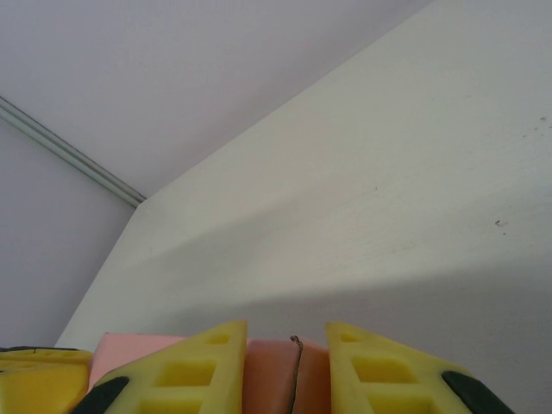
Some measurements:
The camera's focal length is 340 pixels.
Range to the paper box at (285, 375)?
A. 36 mm B. 82 mm C. 55 mm D. 124 mm

B. 82 mm

Roughly how far is the point at (335, 101) from the paper box at (285, 375) in the actual scene?
A. 362 mm B. 205 mm C. 641 mm

A. 362 mm

Where along the depth axis is the point at (308, 159), counting from the camera?
A. 358 mm B. 187 mm C. 98 mm

A. 358 mm

What's the as-the-crow-flies distance from the point at (456, 215) to the point at (137, 201)?
A. 763 mm B. 1336 mm

A. 763 mm

depth of the point at (456, 215)
A. 124 mm B. 196 mm

B. 196 mm

is the point at (228, 186) nearer to camera compared to the point at (335, 101)
A. Yes B. No

B. No

From this vantage point, how far off is the point at (43, 87)?
A. 630 mm B. 1254 mm

A. 630 mm

